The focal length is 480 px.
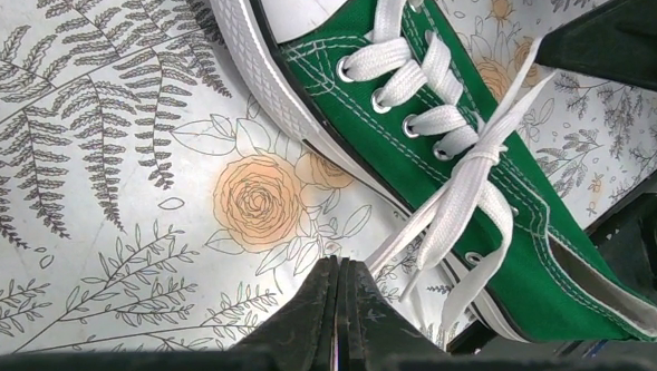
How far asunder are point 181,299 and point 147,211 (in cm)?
3.7

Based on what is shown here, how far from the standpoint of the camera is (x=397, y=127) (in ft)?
0.616

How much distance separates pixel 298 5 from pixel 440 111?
0.065m

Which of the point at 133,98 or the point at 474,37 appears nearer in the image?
the point at 133,98

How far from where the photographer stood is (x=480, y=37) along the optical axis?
26.7 cm

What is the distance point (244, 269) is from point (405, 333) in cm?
12.6

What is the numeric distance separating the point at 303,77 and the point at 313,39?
0.014 meters

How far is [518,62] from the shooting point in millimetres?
281

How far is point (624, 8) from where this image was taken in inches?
8.43

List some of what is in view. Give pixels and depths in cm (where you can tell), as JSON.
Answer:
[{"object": "lace", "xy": [433, 223]}, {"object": "shoe", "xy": [533, 231], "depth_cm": 20.8}]

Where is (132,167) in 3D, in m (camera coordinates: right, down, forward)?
(-0.073, -0.006, 0.183)

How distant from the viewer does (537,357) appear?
28.1cm

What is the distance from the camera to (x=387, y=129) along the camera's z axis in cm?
18.8

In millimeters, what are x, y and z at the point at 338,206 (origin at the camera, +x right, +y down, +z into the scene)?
(5, 10, 222)

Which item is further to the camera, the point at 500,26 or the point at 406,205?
the point at 500,26

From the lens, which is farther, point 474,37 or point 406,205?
point 474,37

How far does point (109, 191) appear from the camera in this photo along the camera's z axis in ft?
0.586

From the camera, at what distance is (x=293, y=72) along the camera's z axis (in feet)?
0.595
